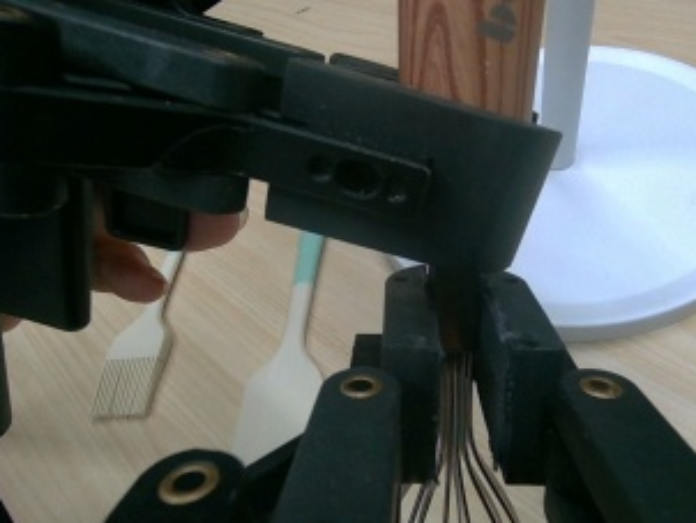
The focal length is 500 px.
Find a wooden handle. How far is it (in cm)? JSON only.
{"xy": [466, 40], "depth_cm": 8.1}
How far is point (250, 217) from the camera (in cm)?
30.5
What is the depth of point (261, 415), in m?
0.23
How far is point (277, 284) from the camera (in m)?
0.27
